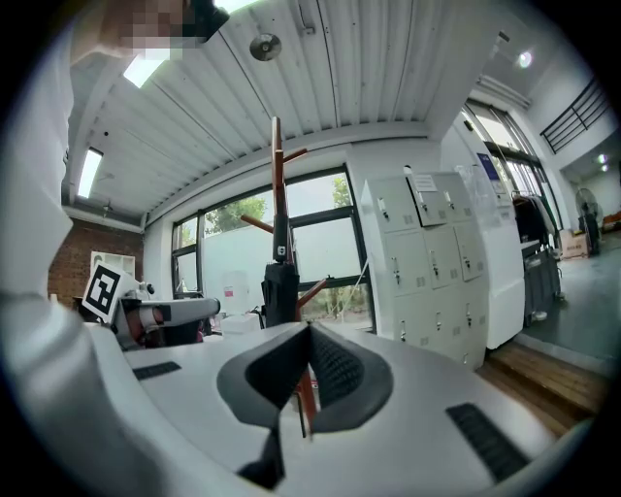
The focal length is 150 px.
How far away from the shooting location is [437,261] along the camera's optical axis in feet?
2.827

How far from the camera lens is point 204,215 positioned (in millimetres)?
2338

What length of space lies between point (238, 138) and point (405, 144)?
2.181m

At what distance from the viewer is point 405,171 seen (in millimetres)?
1030

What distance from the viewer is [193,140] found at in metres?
1.299

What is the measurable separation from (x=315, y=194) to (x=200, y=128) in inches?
67.39

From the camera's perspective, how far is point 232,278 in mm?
1345

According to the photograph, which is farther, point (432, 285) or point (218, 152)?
point (218, 152)

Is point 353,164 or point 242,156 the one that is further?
point 242,156

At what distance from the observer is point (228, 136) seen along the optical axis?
1.427 m

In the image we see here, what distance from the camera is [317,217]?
187.3 centimetres

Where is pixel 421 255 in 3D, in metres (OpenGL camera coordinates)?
(0.776, -0.057, -0.892)

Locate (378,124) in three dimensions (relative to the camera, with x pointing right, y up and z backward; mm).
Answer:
(883, 1613, -1485)

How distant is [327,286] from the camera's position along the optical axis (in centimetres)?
176.8

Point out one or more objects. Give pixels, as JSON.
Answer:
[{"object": "umbrella", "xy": [282, 288]}, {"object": "rack", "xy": [277, 170]}]

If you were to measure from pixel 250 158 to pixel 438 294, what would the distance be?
2.521 meters

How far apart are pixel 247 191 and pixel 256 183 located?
0.246m

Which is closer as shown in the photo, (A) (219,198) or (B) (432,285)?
(B) (432,285)
